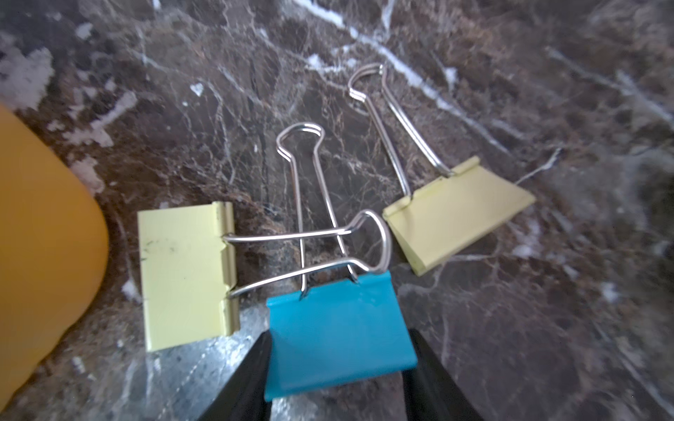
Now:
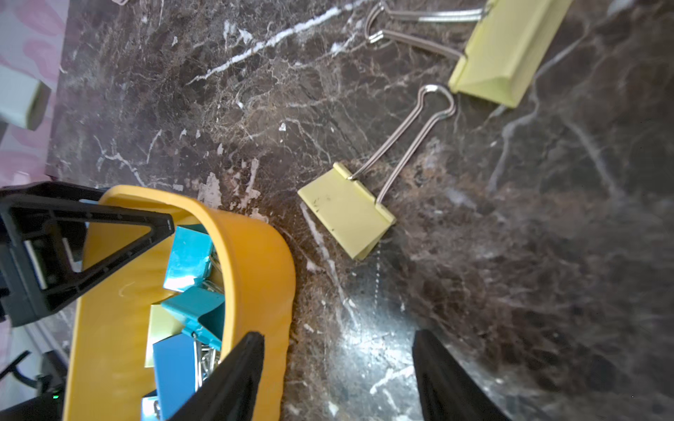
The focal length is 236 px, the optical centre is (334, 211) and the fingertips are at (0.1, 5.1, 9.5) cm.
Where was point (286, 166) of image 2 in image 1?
[172, 140]
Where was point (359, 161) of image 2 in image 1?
[263, 210]
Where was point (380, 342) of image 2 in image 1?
out of view
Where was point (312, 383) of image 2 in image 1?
out of view
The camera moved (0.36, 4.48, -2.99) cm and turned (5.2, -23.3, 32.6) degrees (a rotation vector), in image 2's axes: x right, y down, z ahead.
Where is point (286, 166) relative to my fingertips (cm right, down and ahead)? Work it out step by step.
Same point in image 1: (172, 140)
Lens distortion: small
With the camera's turn undone = (172, 140) rotated by (-5.2, 23.3, -32.6) degrees = (280, 229)
Parallax in y = 229 - 166 = 63 px
Pixels from centre = 229 - 211 = 18 px
Depth = (focal length * move down - pixels from centre * move ahead) / parallax = (236 * 4.48 - 18 * (-2.99)) / 63 = (1057.28 - (-53.82)) / 63 = 1111.1 / 63 = 17.6 cm
Right of the camera ≈ -3.6 cm
Down from the camera ≈ -3.1 cm
From the fingertips = (right, down, depth) - fingertips = (-3.6, -3.1, 17.6) - (0.1, 5.1, 9.5) = (-3.7, -8.2, 8.1) cm
Between the fingers? no
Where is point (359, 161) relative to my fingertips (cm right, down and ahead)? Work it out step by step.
Same point in image 1: (263, 210)
Lens distortion: small
With the camera's turn undone = (263, 210) rotated by (-5.2, 23.3, -32.6) degrees = (372, 241)
Parallax in y = 241 - 161 = 80 px
Pixels from centre = 241 - 211 = 30 px
Depth = (focal length * move down - pixels from centre * move ahead) / parallax = (236 * 4.48 - 30 * (-2.99)) / 80 = (1057.28 - (-89.7)) / 80 = 1146.98 / 80 = 14.3 cm
Right of the camera ≈ 1.5 cm
Down from the camera ≈ -2.8 cm
From the fingertips = (right, down, depth) - fingertips = (1.5, -2.8, 14.3) - (0.1, 5.1, 9.5) = (1.4, -7.9, 4.8) cm
Between the fingers? no
